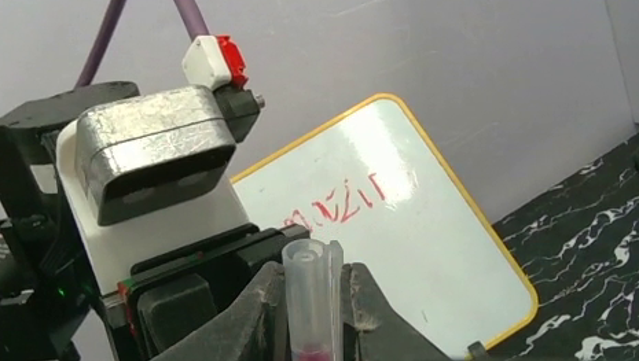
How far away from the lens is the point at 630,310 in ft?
1.81

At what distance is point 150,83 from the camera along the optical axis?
637mm

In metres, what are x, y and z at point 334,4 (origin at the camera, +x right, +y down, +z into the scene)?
(0.018, -0.197, 0.679)

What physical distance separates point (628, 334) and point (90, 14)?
0.60 metres

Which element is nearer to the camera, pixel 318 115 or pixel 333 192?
pixel 333 192

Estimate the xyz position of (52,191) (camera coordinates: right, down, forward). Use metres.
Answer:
(-0.114, 0.005, 0.259)

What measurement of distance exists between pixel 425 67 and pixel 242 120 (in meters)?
0.57

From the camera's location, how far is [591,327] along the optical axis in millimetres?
555

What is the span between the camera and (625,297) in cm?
57.0

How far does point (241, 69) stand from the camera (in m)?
0.21

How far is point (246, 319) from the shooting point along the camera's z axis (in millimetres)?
102

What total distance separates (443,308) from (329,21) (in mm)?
342

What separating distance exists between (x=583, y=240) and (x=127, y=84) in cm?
56.8

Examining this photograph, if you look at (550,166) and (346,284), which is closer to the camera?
(346,284)

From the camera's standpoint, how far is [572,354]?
1.761 feet

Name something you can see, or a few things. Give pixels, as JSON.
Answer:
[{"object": "clear cap", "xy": [315, 283]}]

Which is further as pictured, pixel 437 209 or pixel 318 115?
pixel 318 115

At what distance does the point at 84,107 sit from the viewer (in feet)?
0.81
